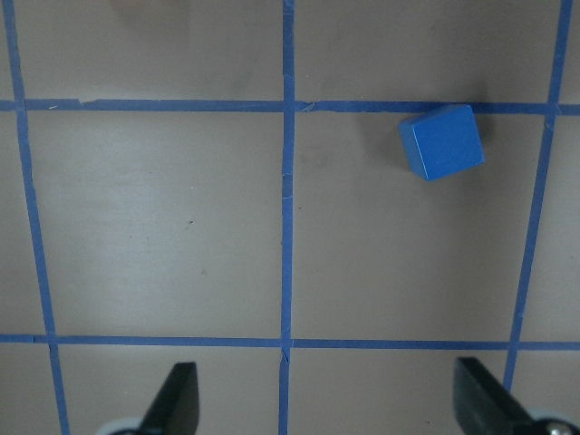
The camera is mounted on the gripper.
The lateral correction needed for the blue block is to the right.
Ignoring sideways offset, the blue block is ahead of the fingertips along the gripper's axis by 7.5 inches.
